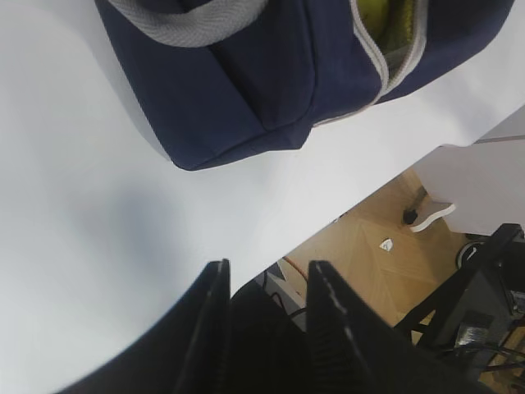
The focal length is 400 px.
(1) What's the along-axis gap between the gripper tips and the grey webbing handle? (Unit: cm) Use a full sentence.
Solution: The forward distance from the fingertips along the tool axis to the grey webbing handle is 8.6 cm.
(2) How far to the side of the end effector does the bag at pixel (234, 78) lie? (Unit: cm) Use a full sentence.
Solution: The side offset from the fingertips to the bag at pixel (234, 78) works out to 1.8 cm to the left.
(3) In the left-right direction, how far is the grey webbing handle from the fingers? (Unit: cm) Use a full sentence.
Solution: With respect to the gripper tips, the lateral displacement of the grey webbing handle is 2.2 cm to the left.
(4) Quick check: fingertips to the bag at pixel (234, 78), along the approach axis, how far? (Unit: cm) Use a full sentence.
Solution: Along the gripper's pointing direction, the bag at pixel (234, 78) lies ahead of the fingertips by 11.2 cm.
(5) In the wrist image, what vertical offset does the grey webbing handle have from the end effector's pointing axis? (Unit: cm) Use a full sentence.
Solution: The TCP, moving up or down in the tool frame to center on the grey webbing handle, needs to go 7.6 cm up.
